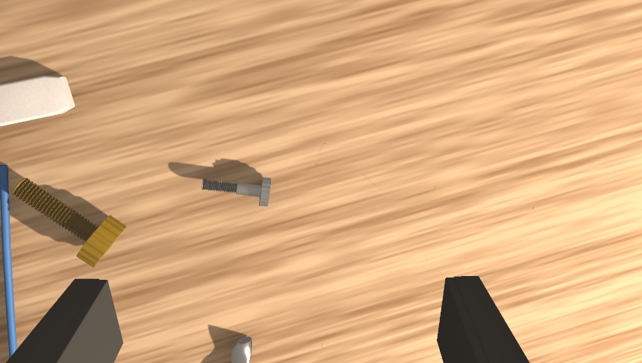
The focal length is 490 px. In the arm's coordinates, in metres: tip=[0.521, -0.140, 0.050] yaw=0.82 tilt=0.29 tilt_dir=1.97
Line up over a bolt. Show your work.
Bolt: pixel (241, 188)
Where the gripper would land: (267, 198)
Offset right in the picture ≈ -0.012 m
Offset up in the picture ≈ 0.004 m
Picture right, in the arm's axes = (cos(yaw), sin(yaw)) = (cos(0.82), sin(0.82)) = (0.682, 0.731)
Picture up, in the arm's axes = (-sin(yaw), cos(yaw)) = (-0.731, 0.682)
Move = offset right · picture right + offset up · picture up = -0.012 · (0.682, 0.731) + 0.004 · (-0.731, 0.682) = (-0.011, -0.006) m
Goal = tip + move = (0.521, -0.140) + (-0.011, -0.006) = (0.510, -0.146) m
Distance to move = √((-0.011)² + (-0.006)²) = 0.013 m
Lined up already (within 0.02 m)? 0.013 < 0.02, so yes
